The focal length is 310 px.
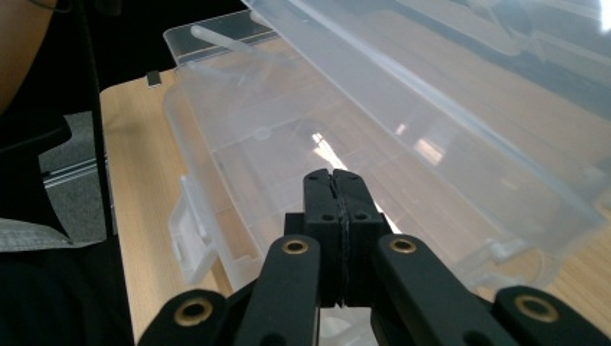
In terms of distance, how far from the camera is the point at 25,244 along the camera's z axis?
1.104 feet

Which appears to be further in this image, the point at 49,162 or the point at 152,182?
the point at 49,162

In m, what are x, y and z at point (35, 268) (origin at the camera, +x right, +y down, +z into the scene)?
(-0.271, 0.095, 0.313)

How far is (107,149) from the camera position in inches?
16.57

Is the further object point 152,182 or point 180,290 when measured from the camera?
point 152,182

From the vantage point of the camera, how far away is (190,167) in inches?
9.78

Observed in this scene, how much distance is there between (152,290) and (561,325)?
1.009 ft

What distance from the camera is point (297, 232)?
8.9 cm

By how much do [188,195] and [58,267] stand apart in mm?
223

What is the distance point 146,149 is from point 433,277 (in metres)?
0.430

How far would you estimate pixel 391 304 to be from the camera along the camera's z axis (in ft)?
0.236

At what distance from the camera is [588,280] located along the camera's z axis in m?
0.272

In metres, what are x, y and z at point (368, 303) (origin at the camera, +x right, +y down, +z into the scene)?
(0.017, 0.034, 0.083)

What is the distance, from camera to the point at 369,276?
8.2cm

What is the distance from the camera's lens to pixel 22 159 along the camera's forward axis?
0.380 m

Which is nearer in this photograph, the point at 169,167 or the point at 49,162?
the point at 169,167

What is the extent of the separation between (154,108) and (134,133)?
57 mm
